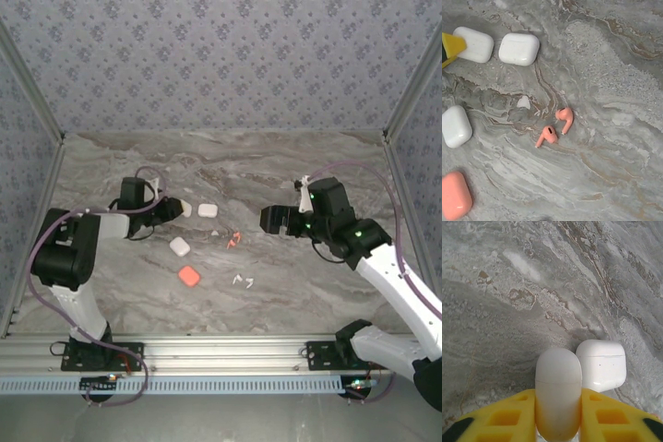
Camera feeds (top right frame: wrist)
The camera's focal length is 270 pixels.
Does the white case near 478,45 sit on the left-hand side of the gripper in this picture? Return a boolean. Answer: true
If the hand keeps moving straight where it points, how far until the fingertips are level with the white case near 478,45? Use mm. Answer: Still 325 millimeters.
